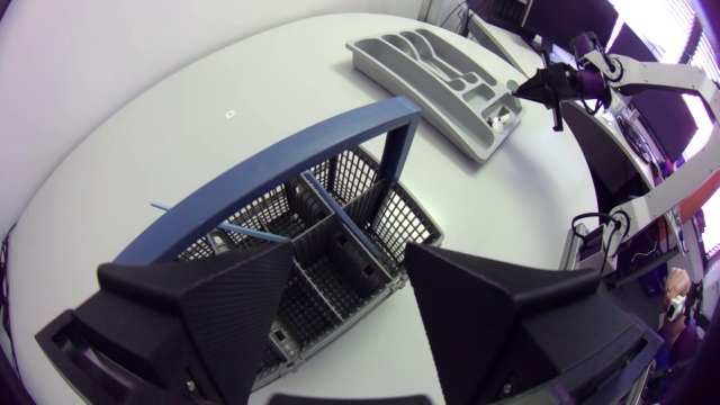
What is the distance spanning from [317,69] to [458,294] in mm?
530

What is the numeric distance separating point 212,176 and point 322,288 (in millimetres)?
227

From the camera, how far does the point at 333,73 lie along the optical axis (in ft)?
1.638

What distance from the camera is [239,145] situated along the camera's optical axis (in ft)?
1.226

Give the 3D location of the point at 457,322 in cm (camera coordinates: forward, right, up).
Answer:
(6.1, 3.1, -4.0)

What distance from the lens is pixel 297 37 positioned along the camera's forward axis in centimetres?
58.1

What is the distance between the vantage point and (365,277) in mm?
213

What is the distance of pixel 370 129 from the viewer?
12.5cm

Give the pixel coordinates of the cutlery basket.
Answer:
[388, 219]

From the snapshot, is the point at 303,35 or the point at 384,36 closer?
the point at 384,36

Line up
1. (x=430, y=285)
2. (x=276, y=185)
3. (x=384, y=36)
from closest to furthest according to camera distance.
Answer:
1. (x=430, y=285)
2. (x=276, y=185)
3. (x=384, y=36)

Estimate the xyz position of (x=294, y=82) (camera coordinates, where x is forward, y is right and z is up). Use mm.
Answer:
(471, -109, 201)

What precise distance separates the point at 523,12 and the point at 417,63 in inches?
32.32

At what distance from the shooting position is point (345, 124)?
4.75 inches

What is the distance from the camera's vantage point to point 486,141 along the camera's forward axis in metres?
0.425

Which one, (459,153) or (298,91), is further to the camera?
(298,91)

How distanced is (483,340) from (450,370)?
0.024 meters

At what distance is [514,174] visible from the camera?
41.0 centimetres
